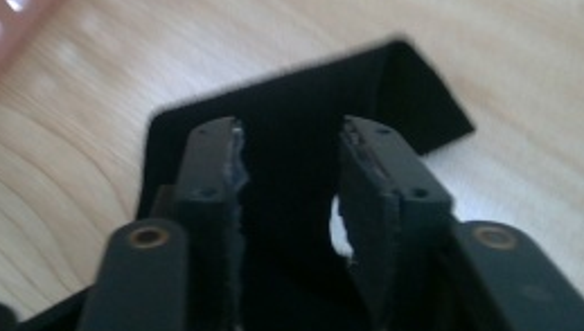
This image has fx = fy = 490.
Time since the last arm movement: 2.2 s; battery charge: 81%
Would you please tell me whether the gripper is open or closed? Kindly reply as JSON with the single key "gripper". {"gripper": "open"}
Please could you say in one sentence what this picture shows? The picture shows a dark robotic gripper above a black, cloth-like piece lying on a light wood-grain surface.
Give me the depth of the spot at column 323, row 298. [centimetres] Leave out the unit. 17.1
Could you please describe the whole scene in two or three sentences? A dark two-fingered gripper reaches in from the bottom of a blurry photo, over a pale surface with a wood-grain pattern. Beneath and beyond its fingers lies a black, cloth-like piece with a corner that looks folded on the right. A small white patch shows beside the right finger, and the edge of something pinkish is visible in the top left corner.
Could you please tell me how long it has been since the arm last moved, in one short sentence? It has been 2.2 s since the arm last moved.
